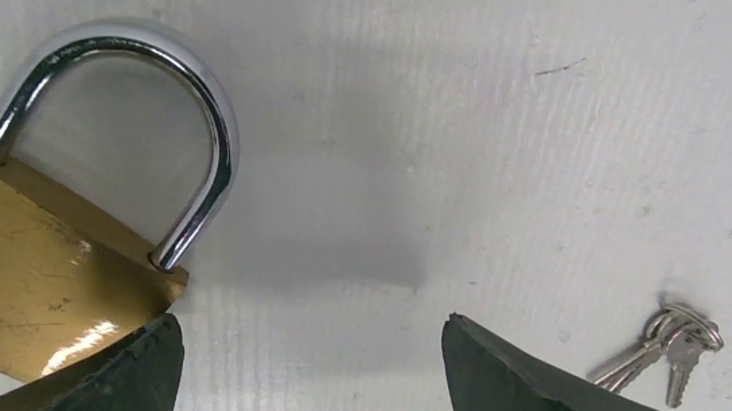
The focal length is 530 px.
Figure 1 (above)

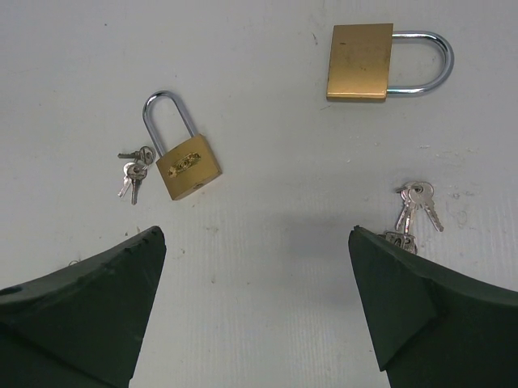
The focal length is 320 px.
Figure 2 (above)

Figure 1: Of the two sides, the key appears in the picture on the right.
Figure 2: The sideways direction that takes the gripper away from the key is left.
